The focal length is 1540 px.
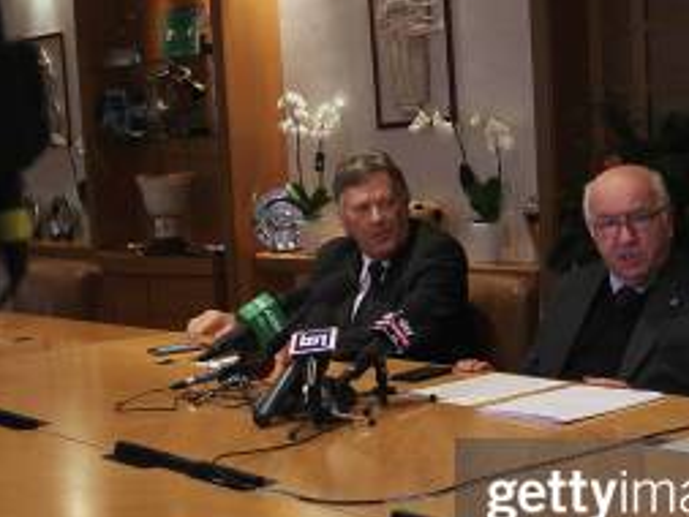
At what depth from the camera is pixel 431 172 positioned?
579cm

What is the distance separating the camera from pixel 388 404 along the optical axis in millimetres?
2928

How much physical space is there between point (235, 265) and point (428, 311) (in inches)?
109

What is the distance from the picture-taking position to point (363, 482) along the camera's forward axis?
235 centimetres

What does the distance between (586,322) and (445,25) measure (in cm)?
244

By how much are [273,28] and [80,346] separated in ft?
8.80

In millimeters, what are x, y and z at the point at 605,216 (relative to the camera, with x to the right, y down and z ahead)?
(543, -87, 3217)

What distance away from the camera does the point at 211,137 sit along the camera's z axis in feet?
23.0

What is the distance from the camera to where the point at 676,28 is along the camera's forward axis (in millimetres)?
5025

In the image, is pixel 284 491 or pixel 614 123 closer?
pixel 284 491

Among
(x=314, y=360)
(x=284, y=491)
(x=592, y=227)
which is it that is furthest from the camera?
(x=592, y=227)

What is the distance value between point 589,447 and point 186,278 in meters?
4.38

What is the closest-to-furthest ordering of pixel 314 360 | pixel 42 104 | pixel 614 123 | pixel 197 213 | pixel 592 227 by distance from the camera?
pixel 42 104 → pixel 314 360 → pixel 592 227 → pixel 614 123 → pixel 197 213

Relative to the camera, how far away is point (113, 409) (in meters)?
3.13

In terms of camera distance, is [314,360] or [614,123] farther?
[614,123]

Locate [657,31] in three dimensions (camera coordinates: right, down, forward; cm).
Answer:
(102, -74, 508)

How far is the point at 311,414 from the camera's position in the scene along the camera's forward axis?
2.77 meters

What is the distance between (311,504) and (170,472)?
39 cm

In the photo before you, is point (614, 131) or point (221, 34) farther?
point (221, 34)

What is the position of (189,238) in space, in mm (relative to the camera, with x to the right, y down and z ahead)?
(-727, -95, 7184)

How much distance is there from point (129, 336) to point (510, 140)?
1.77 metres

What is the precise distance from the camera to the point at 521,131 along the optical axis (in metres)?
5.39

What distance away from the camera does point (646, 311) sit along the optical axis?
323cm
